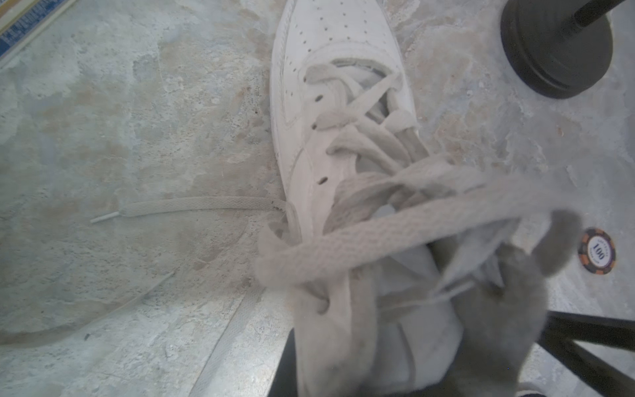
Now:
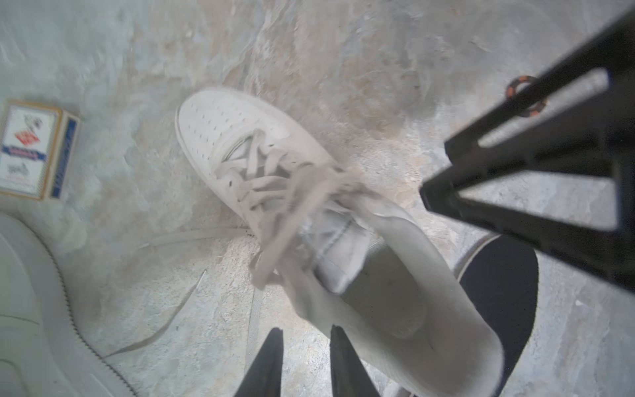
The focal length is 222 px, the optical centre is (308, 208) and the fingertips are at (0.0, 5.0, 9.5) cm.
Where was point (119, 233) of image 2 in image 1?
[68, 156]
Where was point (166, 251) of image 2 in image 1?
[128, 216]
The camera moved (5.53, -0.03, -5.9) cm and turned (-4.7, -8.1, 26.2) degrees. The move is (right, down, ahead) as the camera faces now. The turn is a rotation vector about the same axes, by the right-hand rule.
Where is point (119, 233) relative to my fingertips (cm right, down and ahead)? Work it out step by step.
Match in image 1: (68, 156)
Lens distortion: small
Corrected for the turn = (68, 156) rotated by (4.7, 8.1, -26.2) degrees = (124, 237)
Parallax in x = 124 − 119 = 5 px, too small to triangulate
Depth ≈ 22.0 cm
Right of the camera ≈ -18.7 cm
Down from the camera ≈ 2.3 cm
From the fingertips = (right, down, depth) − fingertips = (-18.7, 2.3, 22.0) − (0.0, 5.0, 9.5) = (-18.7, -2.7, 12.5) cm
Would closing now pinch that exact spot? no
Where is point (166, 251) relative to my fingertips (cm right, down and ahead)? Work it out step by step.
Match in image 1: (128, 216)
Lens distortion: small
Corrected for the turn = (128, 216) rotated by (4.7, 8.1, -26.2) degrees = (191, 263)
Parallax in x = 191 − 166 = 25 px
Pixels from centre = 191 − 308 = -117 px
Depth = (focal length × move right − pixels from centre × move ahead) ÷ parallax = (222 × 5.53 − (-117) × (-5.9)) ÷ 25 = (1227.66 − 690.3) ÷ 25 = 537.36 ÷ 25 = 21.5 cm
Right of the camera ≈ -13.7 cm
Down from the camera ≈ 3.9 cm
From the fingertips = (right, down, depth) − fingertips = (-13.7, 3.9, 21.5) − (0.0, 5.0, 9.5) = (-13.7, -1.1, 12.0) cm
Would closing now pinch that exact spot? no
